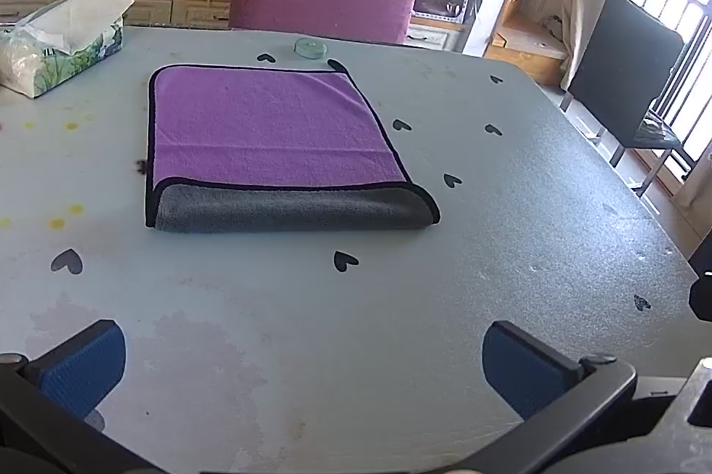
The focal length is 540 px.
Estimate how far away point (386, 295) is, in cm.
48.9
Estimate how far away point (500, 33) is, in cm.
271.5
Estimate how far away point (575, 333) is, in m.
0.496
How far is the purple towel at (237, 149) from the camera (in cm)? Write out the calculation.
Actual size ≈ 29.2 cm
Opposite edges: (149, 146), (396, 155)
Apparent size = √((396 − 149)² + (155 − 146)²) = 247 px
Distance from the camera = focal length × actual size / apparent size = 540 × 29.2 / 247 = 63.8 cm
